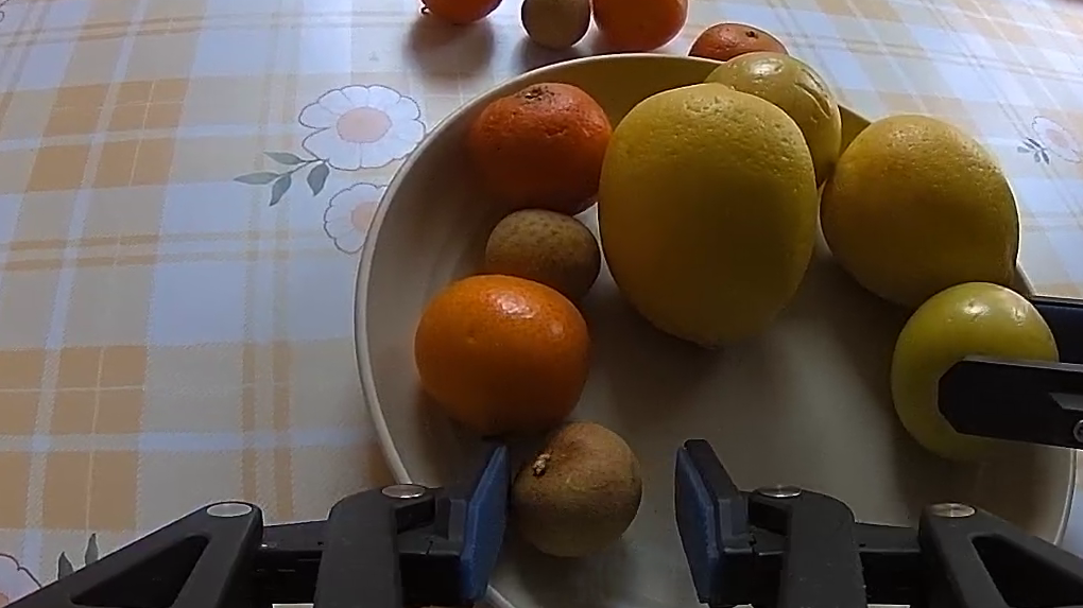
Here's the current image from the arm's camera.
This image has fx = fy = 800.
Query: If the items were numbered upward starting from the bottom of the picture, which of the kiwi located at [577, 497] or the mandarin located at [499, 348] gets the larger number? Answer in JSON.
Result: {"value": "the mandarin"}
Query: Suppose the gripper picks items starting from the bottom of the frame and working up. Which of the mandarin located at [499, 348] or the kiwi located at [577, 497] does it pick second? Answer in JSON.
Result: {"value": "the mandarin"}
